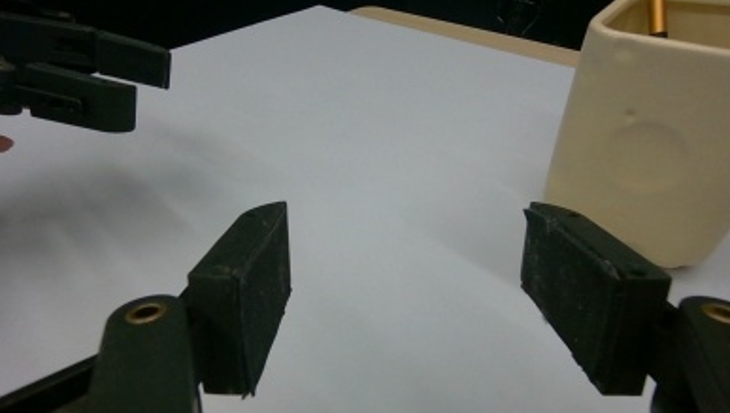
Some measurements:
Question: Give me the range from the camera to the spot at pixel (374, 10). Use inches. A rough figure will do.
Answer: Around 26 in

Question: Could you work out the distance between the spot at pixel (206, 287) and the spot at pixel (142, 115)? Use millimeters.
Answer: Around 375 mm

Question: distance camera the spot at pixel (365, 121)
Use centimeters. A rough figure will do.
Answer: Around 34 cm

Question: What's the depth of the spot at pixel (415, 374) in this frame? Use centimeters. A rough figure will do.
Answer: Around 17 cm

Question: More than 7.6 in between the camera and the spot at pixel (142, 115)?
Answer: Yes

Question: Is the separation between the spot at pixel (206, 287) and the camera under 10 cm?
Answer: Yes

